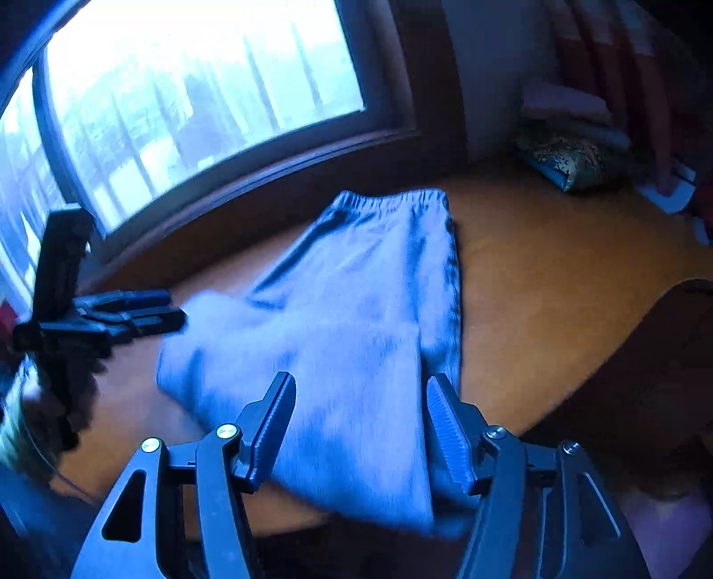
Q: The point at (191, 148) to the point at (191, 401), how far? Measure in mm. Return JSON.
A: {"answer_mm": 433}
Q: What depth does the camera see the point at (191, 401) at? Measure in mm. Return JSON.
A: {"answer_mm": 182}
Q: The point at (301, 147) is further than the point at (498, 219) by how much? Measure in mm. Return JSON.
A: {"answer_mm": 114}
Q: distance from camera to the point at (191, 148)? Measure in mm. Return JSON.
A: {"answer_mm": 367}
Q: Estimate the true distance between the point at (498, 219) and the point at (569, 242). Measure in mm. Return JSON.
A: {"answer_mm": 103}
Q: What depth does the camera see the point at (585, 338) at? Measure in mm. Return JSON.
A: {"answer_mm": 185}
